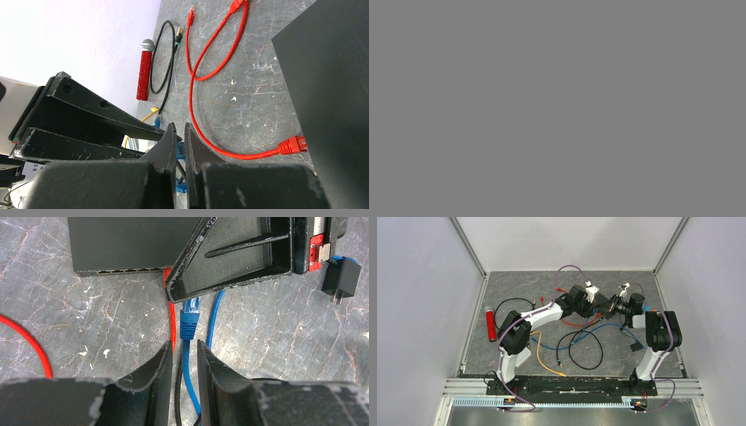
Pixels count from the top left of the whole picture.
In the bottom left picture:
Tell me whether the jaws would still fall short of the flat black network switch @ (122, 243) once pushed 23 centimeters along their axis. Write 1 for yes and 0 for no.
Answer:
0
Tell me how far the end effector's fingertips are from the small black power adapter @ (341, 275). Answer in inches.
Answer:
Estimated at 10.8 inches.
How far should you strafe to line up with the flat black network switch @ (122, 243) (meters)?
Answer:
Probably 0.069 meters left.
